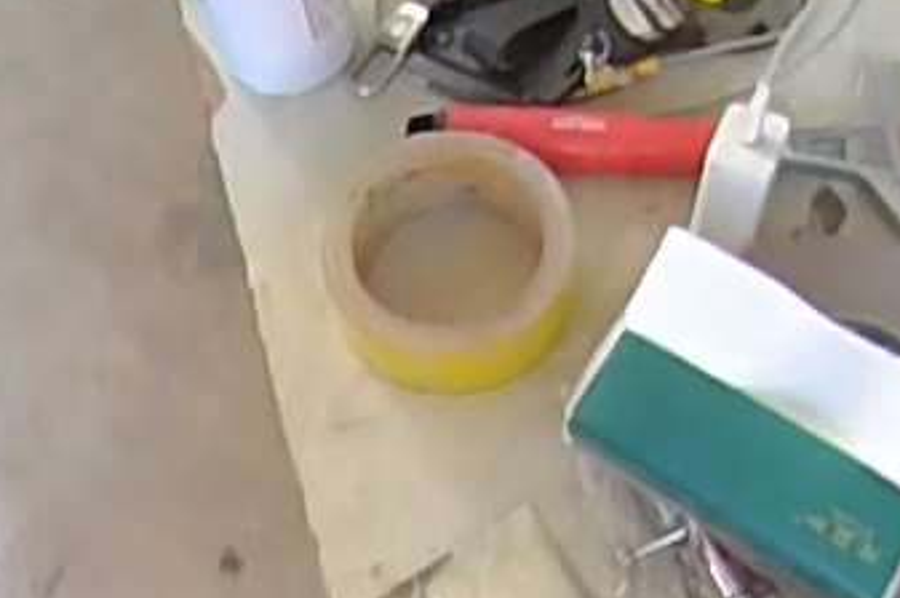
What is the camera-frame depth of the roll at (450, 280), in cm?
65.0
